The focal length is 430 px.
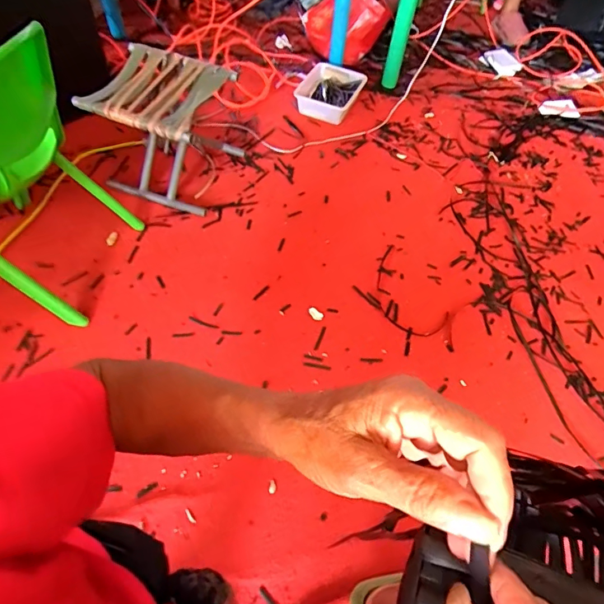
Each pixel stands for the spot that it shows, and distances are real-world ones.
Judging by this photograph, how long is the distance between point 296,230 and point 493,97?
1159mm

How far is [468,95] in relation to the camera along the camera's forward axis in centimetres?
178.1

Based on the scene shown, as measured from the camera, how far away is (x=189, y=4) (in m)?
2.18

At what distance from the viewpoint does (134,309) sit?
1.07m

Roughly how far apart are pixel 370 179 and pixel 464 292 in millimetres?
503

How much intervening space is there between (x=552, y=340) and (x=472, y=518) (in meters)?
1.07

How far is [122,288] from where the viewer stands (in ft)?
3.62

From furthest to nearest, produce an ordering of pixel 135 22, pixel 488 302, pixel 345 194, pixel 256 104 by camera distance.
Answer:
pixel 135 22, pixel 256 104, pixel 345 194, pixel 488 302

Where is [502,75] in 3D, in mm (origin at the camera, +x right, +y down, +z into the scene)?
(891, -1003, 1897)

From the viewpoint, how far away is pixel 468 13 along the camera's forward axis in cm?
221.5

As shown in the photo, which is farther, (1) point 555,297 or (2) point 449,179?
(2) point 449,179

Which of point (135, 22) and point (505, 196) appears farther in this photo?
point (135, 22)

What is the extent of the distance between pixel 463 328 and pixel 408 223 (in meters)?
0.38

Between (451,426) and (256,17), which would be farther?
(256,17)

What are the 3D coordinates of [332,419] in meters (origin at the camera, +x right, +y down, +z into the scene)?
(0.014, 0.055, 0.200)

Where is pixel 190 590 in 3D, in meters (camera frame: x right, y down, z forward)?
(-0.104, 0.269, 0.401)

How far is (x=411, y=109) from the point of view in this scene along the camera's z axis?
1663 millimetres

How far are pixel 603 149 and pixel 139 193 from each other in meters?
1.67

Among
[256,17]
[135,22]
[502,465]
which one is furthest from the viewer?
[256,17]

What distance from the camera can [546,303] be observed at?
1.15 metres

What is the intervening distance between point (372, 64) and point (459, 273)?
121.5cm

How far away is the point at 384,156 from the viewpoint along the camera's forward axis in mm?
1507

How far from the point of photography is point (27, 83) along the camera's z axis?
0.79 metres
